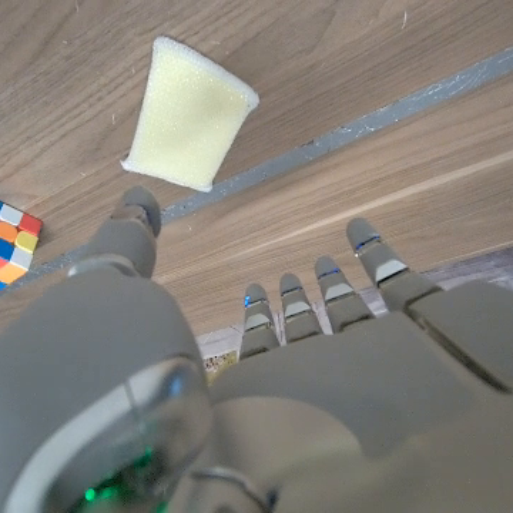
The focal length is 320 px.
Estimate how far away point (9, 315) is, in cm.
48.4
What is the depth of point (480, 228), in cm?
39.4
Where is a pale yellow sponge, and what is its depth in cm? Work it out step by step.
Location: (198, 100)
Edges: (175, 183), (209, 60)
Apparent size = sqrt((209 - 175)**2 + (183 - 60)**2) = 128 px
True size ~ 9.7 cm
Depth = focal length * true size / apparent size = 320 * 9.7 / 128 = 24.2 cm
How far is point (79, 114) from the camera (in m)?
0.252
